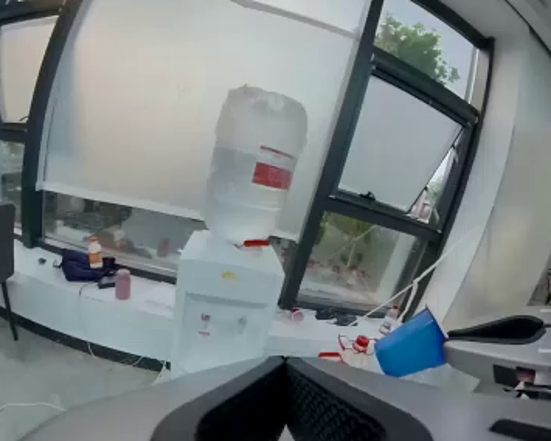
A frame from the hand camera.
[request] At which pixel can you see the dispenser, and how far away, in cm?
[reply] (219, 298), 65.7 centimetres
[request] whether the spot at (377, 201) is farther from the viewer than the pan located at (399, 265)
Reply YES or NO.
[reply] I don't see a pan.
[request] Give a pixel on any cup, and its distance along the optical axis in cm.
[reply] (413, 345), 19.1 centimetres
